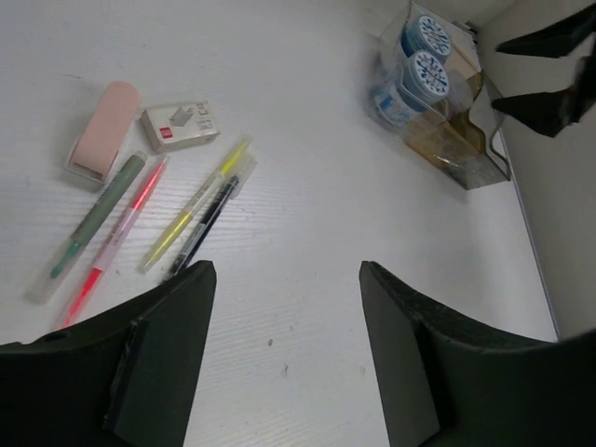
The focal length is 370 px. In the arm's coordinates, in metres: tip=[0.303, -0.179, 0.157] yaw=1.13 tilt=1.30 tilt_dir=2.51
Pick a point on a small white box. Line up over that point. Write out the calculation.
Small white box: pixel (177, 126)
Spot straight below the gripper: (175, 308)
Gap right in the picture ≈ -0.021 m
Gap up in the picture ≈ 0.138 m
Picture right, in the arm's axes = (cos(yaw), sin(yaw)) = (cos(1.13), sin(1.13)) = (0.427, 0.904)
Picture up, in the arm's axes = (-sin(yaw), cos(yaw)) = (-0.904, 0.427)
Move = gap right × picture right + gap up × picture up = -0.021 × (0.427, 0.904) + 0.138 × (-0.904, 0.427) = (-0.134, 0.040) m
Goal = tip + move = (0.303, -0.179) + (-0.134, 0.040) = (0.169, -0.139) m
Length of the move = √((-0.134)² + 0.040²) = 0.140 m
Lined up to begin with (within 0.02 m)? 0.140 ≥ 0.02, so no
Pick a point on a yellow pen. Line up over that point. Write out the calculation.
Yellow pen: pixel (214, 182)
Spot straight below the gripper: (175, 308)
Gap right in the picture ≈ 0.018 m
Gap up in the picture ≈ 0.105 m
Picture right, in the arm's axes = (cos(yaw), sin(yaw)) = (cos(1.13), sin(1.13)) = (0.427, 0.904)
Picture up, in the arm's axes = (-sin(yaw), cos(yaw)) = (-0.904, 0.427)
Move = gap right × picture right + gap up × picture up = 0.018 × (0.427, 0.904) + 0.105 × (-0.904, 0.427) = (-0.087, 0.061) m
Goal = tip + move = (0.303, -0.179) + (-0.087, 0.061) = (0.216, -0.118) m
Length of the move = √((-0.087)² + 0.061²) = 0.106 m
Lined up to begin with (within 0.02 m)? 0.106 ≥ 0.02, so no
